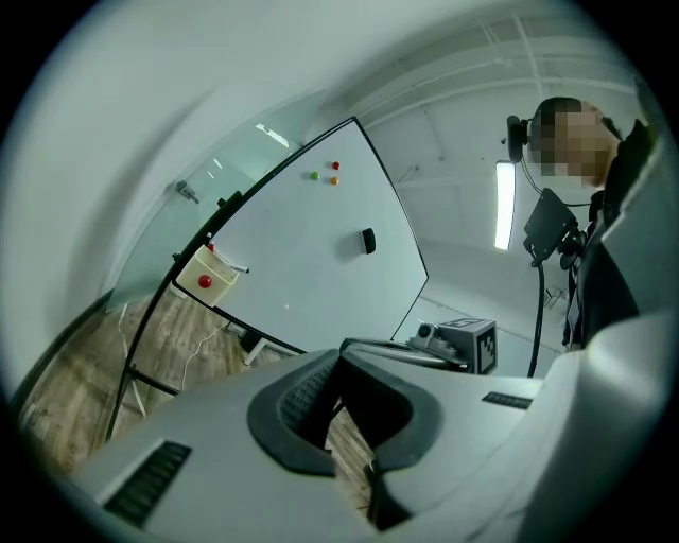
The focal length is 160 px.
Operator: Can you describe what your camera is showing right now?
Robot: Beyond my gripper's dark fingers is a tilted whiteboard with magnets, an eraser and a cream holder, with a person on the right and a wood-look floor below.
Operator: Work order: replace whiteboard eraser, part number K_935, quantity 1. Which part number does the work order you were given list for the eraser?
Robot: K_935
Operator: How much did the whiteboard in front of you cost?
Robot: I can't tell its price from the photo.
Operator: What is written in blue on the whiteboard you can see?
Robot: Nothing; the whiteboard has no writing.
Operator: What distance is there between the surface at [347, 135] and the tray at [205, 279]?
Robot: About 681 millimeters
